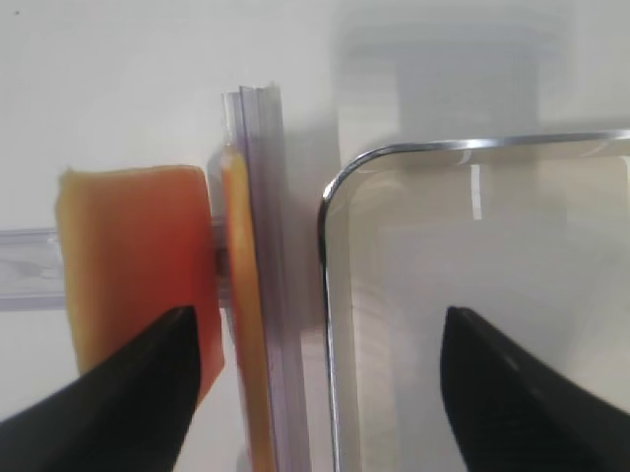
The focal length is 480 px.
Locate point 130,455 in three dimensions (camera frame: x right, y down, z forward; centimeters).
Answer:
(-3.2, 4.1, 8.3)

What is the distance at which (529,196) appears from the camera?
18.6 cm

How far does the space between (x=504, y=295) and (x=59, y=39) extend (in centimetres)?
20.1

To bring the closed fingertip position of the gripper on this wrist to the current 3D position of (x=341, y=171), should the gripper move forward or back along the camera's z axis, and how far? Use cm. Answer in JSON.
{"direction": "forward", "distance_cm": 6.7}

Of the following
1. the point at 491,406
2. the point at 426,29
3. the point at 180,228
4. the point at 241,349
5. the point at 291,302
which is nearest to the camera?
the point at 491,406

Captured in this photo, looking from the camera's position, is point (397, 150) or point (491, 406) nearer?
point (491, 406)

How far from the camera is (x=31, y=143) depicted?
0.645 ft

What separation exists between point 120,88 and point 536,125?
0.521 ft

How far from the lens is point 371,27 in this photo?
17.7 centimetres

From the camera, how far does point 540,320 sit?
7.68 inches

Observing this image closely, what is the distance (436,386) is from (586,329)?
2.51 inches

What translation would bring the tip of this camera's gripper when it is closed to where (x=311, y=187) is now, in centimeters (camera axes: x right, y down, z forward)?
(-0.3, -3.9, 7.0)

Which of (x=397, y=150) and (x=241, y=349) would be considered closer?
(x=241, y=349)

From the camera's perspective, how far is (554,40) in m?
0.173

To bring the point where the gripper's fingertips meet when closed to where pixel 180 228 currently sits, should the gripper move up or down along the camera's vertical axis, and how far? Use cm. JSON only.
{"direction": "up", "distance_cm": 2.3}

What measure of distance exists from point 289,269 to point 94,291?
0.101 m

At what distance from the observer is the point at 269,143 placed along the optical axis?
18.8 centimetres

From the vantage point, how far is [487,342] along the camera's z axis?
9.6 centimetres

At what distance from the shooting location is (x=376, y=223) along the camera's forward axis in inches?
7.61

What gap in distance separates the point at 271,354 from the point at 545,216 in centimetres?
12.4

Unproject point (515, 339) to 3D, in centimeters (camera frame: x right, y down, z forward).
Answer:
(8.1, 5.1, 19.8)

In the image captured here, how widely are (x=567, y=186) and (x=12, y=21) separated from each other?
22.3 cm

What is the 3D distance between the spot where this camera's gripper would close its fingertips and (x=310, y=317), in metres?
0.083

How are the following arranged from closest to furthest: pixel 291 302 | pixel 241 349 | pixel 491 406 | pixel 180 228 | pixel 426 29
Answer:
pixel 491 406, pixel 241 349, pixel 180 228, pixel 426 29, pixel 291 302

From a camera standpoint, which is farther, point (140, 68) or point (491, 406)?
point (140, 68)

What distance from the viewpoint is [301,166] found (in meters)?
0.190

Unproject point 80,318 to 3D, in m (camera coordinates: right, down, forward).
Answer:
(-0.050, 0.022, 0.104)
